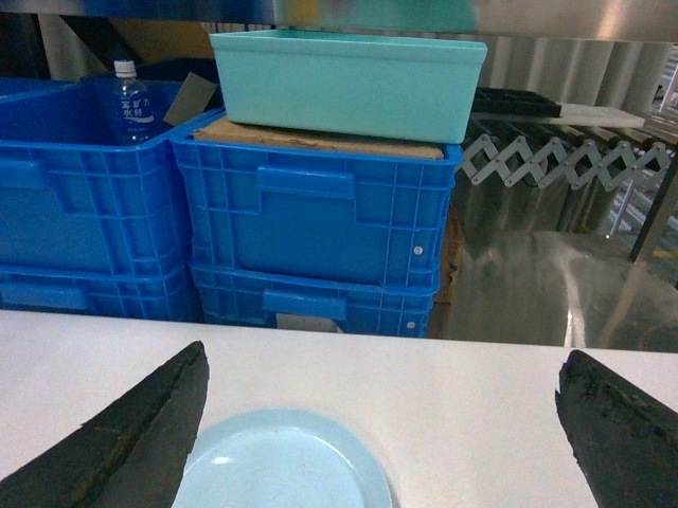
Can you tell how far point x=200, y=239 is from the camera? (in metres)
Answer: 0.518m
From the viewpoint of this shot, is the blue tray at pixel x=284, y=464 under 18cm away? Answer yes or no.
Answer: No
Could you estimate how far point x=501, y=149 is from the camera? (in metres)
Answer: 1.289m
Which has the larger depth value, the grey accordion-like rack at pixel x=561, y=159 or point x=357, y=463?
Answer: The grey accordion-like rack at pixel x=561, y=159
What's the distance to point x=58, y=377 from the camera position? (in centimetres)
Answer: 43.3cm
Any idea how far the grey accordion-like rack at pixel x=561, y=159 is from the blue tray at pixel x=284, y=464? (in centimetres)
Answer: 129.7cm
